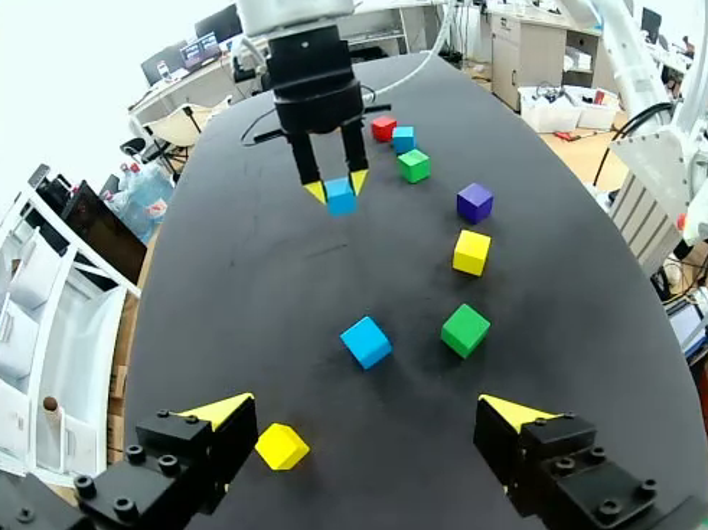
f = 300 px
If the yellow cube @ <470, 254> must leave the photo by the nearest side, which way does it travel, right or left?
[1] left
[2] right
[2] right

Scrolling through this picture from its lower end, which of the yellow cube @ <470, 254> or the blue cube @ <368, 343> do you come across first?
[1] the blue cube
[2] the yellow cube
[1] the blue cube

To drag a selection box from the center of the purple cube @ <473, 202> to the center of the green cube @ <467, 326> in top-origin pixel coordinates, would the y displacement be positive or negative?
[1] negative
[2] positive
[2] positive

